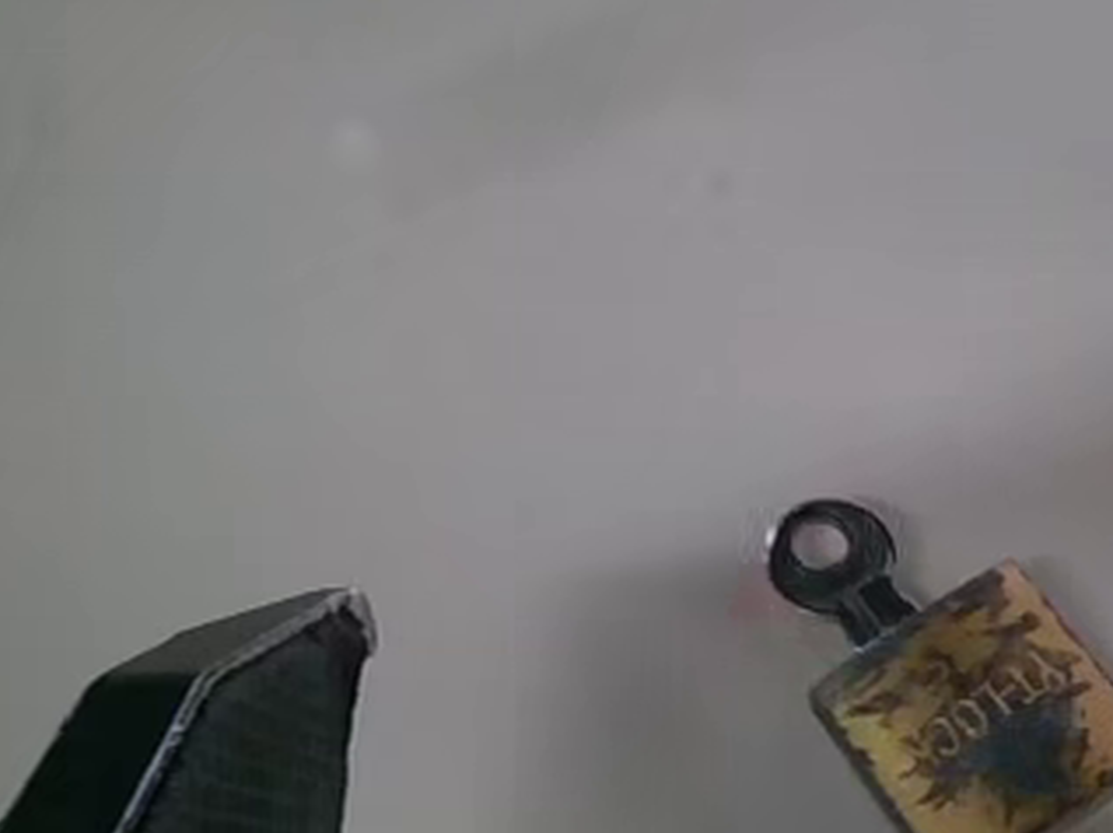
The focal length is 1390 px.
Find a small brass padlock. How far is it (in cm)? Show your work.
Position in the image: (974, 719)
Opposite edges: (901, 828), (1103, 672)
Apparent size = √((1103 - 901)² + (828 - 672)²) = 255 px
Actual size ≈ 2.3 cm
Distance from the camera = focal length · actual size / apparent size = 1390 · 2.3 / 255 = 12.5 cm
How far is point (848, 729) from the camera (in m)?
0.122
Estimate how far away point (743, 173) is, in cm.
16.0
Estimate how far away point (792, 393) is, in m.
0.147
